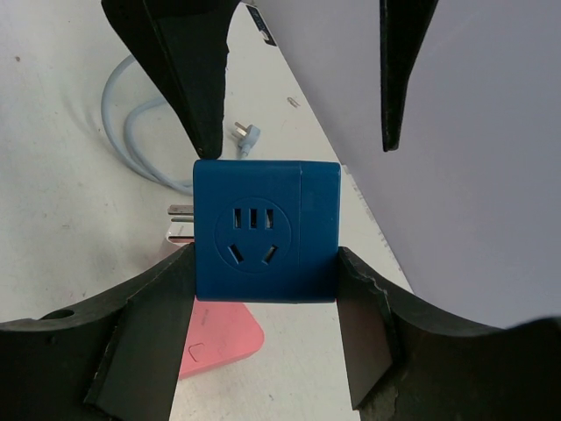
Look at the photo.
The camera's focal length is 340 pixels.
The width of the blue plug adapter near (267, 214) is 6 centimeters.
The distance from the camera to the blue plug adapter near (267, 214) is 14 centimeters.
